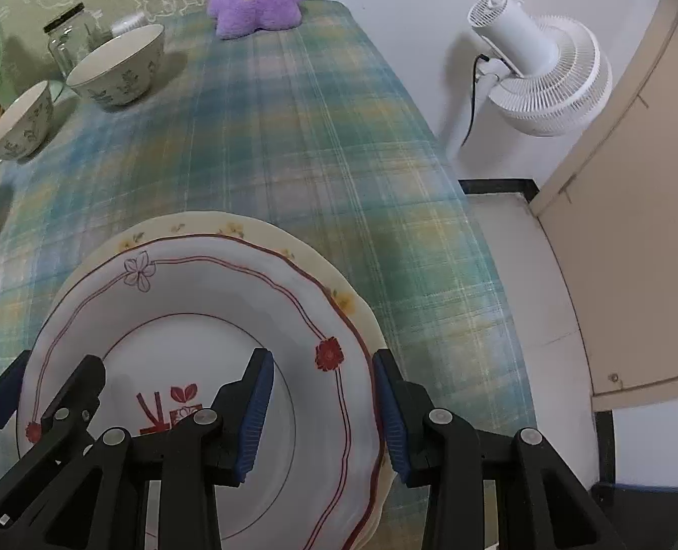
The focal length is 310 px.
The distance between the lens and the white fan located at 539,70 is 0.365 m.
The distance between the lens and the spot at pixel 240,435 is 0.069 m.
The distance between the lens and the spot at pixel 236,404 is 0.080 m.
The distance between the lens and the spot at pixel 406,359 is 0.170 m.
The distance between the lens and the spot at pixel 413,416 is 0.078 m.
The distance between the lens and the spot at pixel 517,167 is 0.993 m.
